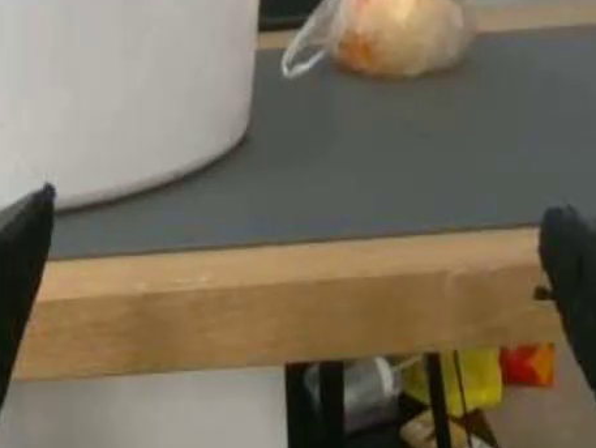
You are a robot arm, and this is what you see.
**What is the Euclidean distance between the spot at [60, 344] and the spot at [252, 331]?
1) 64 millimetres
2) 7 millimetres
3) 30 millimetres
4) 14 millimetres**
1)

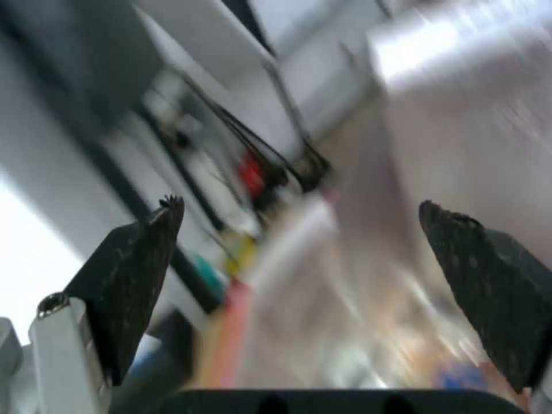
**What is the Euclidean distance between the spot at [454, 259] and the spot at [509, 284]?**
22 millimetres

